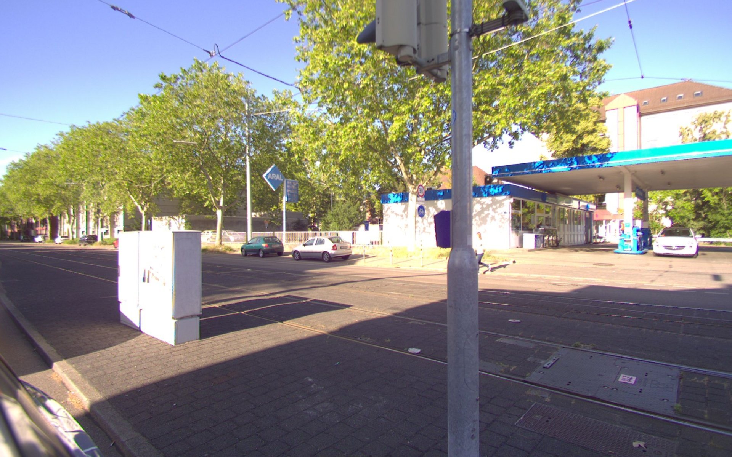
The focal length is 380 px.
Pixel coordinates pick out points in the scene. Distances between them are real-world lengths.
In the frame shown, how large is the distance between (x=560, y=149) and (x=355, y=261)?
39344mm

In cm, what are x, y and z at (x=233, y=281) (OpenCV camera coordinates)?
(-365, 152, 1091)

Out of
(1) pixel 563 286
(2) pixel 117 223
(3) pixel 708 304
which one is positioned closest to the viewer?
(3) pixel 708 304

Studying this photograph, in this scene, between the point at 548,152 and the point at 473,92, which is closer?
the point at 473,92

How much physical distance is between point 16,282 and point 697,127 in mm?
60037

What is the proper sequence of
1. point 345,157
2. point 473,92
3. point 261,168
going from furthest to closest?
point 261,168 → point 345,157 → point 473,92

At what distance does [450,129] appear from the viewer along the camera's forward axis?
1841mm

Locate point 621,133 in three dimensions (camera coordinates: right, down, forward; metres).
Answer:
(33.92, -11.79, 49.46)

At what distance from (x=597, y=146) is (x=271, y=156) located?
4024 cm

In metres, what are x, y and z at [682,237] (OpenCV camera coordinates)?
(15.99, 0.47, 18.87)

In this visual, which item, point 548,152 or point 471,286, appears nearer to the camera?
point 471,286

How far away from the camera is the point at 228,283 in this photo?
1074 centimetres

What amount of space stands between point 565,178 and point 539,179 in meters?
1.50

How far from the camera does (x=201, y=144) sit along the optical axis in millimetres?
30896

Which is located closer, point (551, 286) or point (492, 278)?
point (551, 286)

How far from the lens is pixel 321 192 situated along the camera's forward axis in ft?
189

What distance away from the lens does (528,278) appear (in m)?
12.9

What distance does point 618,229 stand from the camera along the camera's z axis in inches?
1843

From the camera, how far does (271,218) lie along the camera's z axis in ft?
169

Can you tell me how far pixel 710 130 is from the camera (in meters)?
47.5

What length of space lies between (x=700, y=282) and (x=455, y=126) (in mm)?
13649

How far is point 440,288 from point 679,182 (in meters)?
26.2

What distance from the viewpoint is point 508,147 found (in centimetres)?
2051
